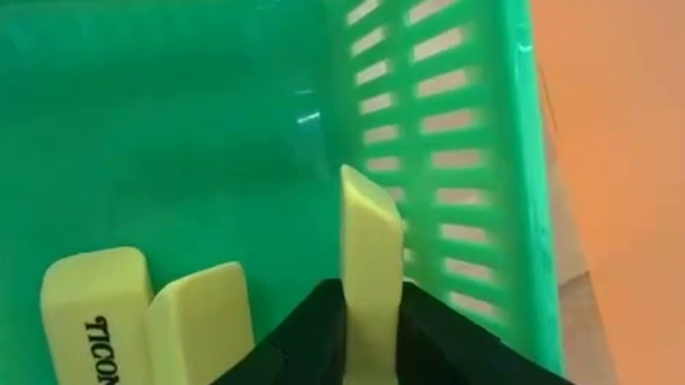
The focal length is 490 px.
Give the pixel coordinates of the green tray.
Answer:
[522,119]

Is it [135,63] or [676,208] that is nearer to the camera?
[135,63]

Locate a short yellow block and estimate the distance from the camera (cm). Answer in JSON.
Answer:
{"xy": [373, 241], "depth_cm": 8.8}

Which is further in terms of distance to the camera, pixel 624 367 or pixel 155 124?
pixel 624 367

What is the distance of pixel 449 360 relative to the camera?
0.229 ft

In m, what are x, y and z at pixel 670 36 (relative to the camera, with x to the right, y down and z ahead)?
(0.107, -0.051, 0.165)

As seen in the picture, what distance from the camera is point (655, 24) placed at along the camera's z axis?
163mm

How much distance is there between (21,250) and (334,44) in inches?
3.69

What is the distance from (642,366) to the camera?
16.6 centimetres

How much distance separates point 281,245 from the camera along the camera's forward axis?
0.419ft

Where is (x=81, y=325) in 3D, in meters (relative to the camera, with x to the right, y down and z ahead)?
(-0.060, 0.030, 0.107)

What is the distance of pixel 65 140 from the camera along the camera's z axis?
0.115 metres

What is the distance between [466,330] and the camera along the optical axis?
0.261 feet

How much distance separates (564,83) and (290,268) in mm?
102

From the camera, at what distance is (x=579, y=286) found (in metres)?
0.159

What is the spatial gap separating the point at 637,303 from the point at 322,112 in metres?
0.125

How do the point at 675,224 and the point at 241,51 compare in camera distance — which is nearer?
the point at 241,51

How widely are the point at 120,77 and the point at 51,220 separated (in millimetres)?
39

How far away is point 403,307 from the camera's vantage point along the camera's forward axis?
92 millimetres
